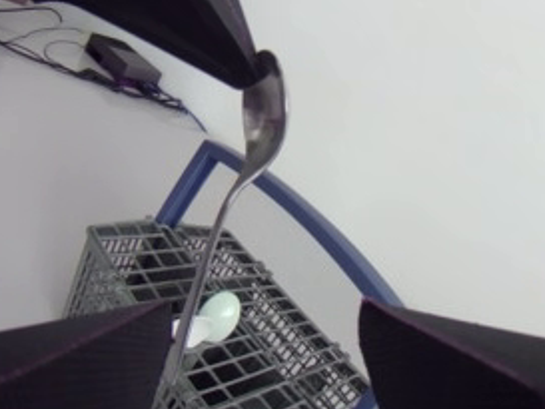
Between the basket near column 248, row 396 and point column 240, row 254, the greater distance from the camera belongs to point column 240, row 254.
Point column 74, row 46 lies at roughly 1130 millimetres from the camera.
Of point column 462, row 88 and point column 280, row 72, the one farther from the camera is point column 462, row 88.
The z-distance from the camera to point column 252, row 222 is 767 millimetres.
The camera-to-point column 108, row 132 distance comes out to 772 millimetres.
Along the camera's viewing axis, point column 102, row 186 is 610 millimetres out.
